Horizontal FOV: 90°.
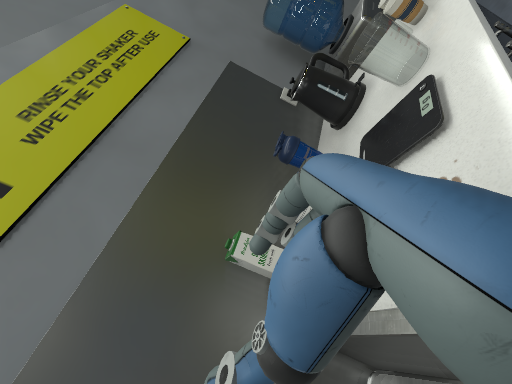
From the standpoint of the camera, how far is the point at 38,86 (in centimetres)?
78.3

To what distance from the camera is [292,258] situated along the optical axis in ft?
0.401

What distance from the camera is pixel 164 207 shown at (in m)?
0.744

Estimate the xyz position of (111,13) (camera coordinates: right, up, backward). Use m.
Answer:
(-0.594, 0.733, -1.050)

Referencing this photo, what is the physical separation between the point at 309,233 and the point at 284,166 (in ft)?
2.869

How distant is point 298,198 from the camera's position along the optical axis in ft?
0.715

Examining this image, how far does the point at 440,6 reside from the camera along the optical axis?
643 mm

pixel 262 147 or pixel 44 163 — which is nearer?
pixel 44 163

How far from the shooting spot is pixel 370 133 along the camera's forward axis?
0.661 meters

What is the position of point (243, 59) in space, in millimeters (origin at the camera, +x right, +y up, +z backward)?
(-60, 634, -1224)

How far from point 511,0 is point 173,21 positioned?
85.81 inches

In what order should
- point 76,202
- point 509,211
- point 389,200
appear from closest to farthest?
point 509,211 < point 389,200 < point 76,202

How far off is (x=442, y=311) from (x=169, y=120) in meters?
0.948

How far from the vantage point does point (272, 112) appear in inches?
43.69

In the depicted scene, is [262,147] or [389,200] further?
[262,147]

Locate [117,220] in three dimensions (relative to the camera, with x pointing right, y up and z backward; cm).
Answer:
(-37.1, -7.6, -68.4)

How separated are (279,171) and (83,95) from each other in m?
0.699

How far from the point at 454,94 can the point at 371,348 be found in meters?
0.477

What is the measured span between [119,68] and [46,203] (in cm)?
55.5

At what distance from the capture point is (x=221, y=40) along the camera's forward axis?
4.054 feet

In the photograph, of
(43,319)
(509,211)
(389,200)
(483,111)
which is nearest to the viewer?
(509,211)

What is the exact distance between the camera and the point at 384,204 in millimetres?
99

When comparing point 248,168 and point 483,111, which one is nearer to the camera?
point 483,111
